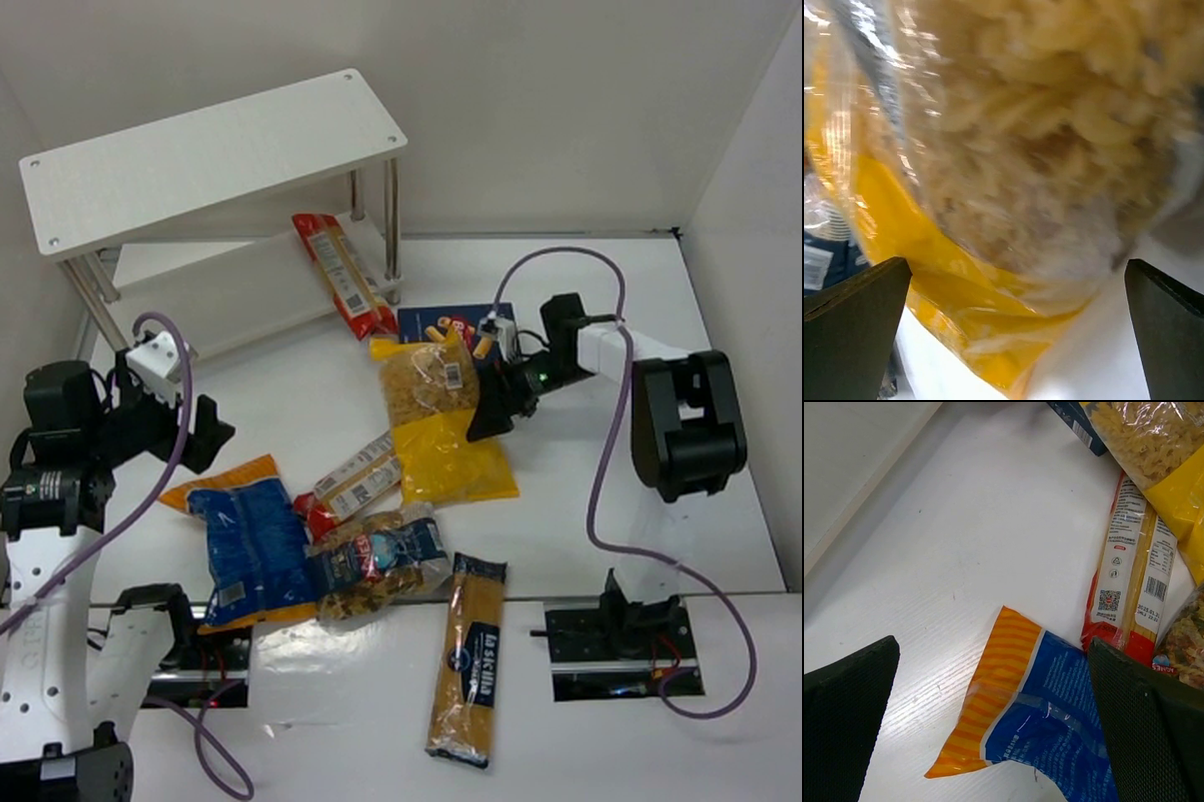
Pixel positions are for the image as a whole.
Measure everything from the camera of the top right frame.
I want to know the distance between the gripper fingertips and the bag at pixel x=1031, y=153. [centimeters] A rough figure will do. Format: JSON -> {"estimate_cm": 6}
